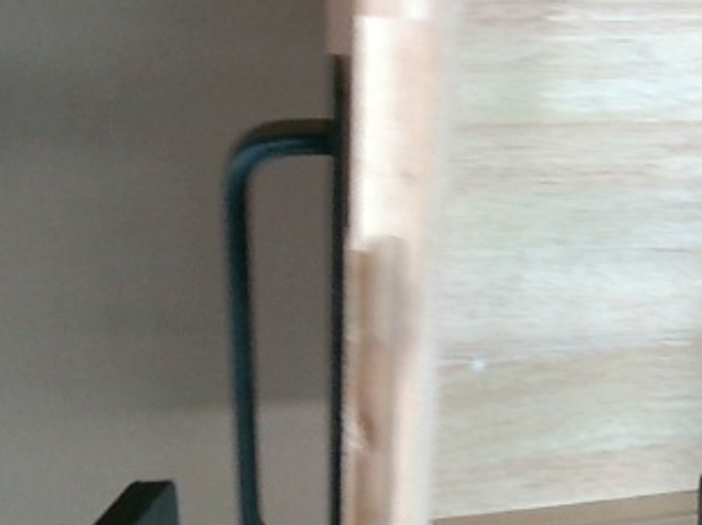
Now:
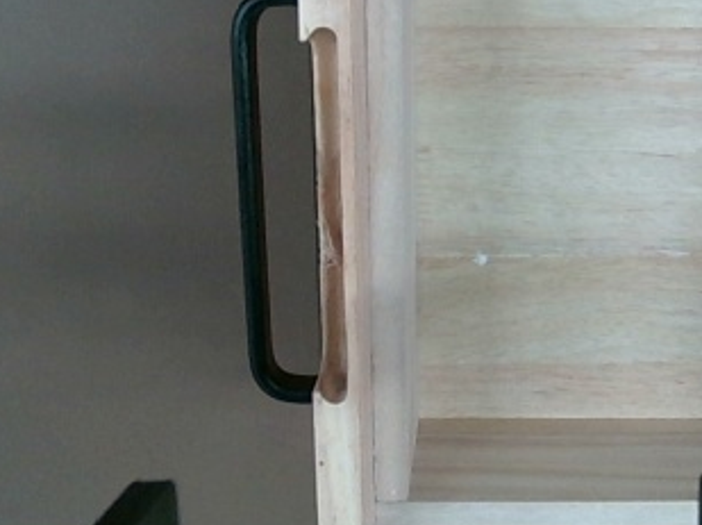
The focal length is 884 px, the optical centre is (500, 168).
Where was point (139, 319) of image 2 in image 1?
[10, 358]
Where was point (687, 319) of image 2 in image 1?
[683, 403]
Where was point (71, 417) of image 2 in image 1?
out of view
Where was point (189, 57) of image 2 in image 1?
[61, 64]
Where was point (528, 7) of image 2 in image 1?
[548, 102]
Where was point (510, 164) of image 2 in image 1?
[515, 268]
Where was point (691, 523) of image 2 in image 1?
out of view
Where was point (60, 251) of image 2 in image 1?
out of view
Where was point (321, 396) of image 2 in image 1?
out of view
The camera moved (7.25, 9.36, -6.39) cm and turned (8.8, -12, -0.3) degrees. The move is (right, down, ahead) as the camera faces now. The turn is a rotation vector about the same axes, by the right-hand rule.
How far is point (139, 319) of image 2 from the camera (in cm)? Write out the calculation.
Same point in image 1: (10, 358)
Lens distortion: small
With the camera's turn undone = (10, 358) rotated by (-8.8, 12, 0.3) degrees = (213, 481)
Disparity in y = 481 - 319 = 162 px
Pixels from centre = 481 - 168 = 313 px
Depth = (focal length * move down - pixels from centre * move ahead) / disparity = (884 * 9.36 - 313 * (-6.39)) / 162 = (8274.24 - (-2000.07)) / 162 = 10274.31 / 162 = 63.4 cm
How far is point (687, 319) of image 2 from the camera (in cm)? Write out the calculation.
Same point in image 1: (683, 403)
Lens distortion: small
With the camera's turn undone = (683, 403) rotated by (-8.8, 12, 0.3) degrees = (904, 581)
Disparity in y = 581 - 319 = 262 px
Pixels from centre = 581 - 168 = 413 px
Depth = (focal length * move down - pixels from centre * move ahead) / disparity = (884 * 9.36 - 413 * (-6.39)) / 262 = (8274.24 - (-2639.07)) / 262 = 10913.31 / 262 = 41.7 cm
